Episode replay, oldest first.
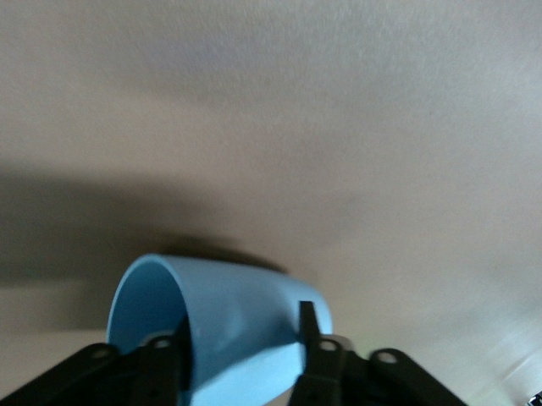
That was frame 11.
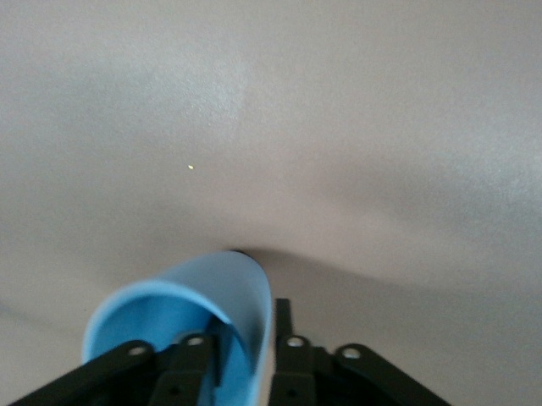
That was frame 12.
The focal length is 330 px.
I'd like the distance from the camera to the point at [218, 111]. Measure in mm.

216

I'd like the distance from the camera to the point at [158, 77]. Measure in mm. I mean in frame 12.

218

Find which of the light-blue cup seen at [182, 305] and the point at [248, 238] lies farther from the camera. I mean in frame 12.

point at [248, 238]

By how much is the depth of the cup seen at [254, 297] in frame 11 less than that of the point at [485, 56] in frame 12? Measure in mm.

44

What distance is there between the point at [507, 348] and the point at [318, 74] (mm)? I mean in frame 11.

655

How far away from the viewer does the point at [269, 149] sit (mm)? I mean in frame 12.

216

